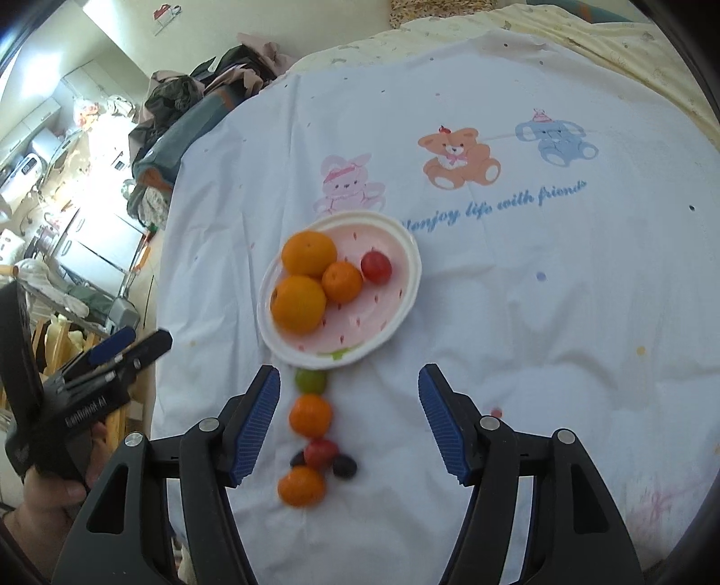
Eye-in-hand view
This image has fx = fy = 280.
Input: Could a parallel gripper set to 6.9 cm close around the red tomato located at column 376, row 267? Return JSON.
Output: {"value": true}
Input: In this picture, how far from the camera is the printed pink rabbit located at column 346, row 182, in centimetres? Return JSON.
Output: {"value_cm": 39.2}
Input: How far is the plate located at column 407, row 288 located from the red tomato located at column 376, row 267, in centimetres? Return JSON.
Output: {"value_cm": 4.3}
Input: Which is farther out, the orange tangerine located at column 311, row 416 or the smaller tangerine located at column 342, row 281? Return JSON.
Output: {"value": "smaller tangerine"}
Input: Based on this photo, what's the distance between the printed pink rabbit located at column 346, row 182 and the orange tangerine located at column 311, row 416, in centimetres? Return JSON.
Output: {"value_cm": 32.4}
